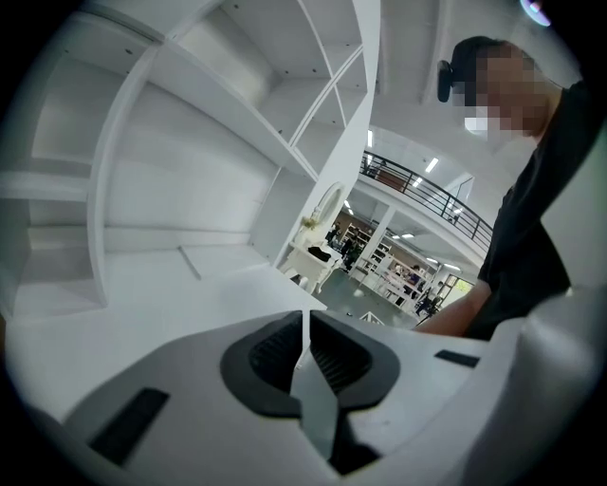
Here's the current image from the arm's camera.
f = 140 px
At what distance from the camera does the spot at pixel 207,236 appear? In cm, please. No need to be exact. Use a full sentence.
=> The scene depth at the spot at pixel 207,236 is 57 centimetres.
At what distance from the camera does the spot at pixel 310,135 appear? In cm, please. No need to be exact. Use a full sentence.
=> The scene depth at the spot at pixel 310,135 is 65 centimetres.
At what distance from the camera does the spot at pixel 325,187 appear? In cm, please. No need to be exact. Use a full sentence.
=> The scene depth at the spot at pixel 325,187 is 141 centimetres.
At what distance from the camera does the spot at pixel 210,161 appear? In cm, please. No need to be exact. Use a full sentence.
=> The scene depth at the spot at pixel 210,161 is 43 centimetres.
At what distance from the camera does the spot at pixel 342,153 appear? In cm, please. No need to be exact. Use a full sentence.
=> The scene depth at the spot at pixel 342,153 is 128 centimetres.
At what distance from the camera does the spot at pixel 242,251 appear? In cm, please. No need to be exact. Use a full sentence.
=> The scene depth at the spot at pixel 242,251 is 72 centimetres.
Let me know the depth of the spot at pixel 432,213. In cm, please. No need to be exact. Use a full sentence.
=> From where the picture was taken, the spot at pixel 432,213 is about 314 centimetres away.
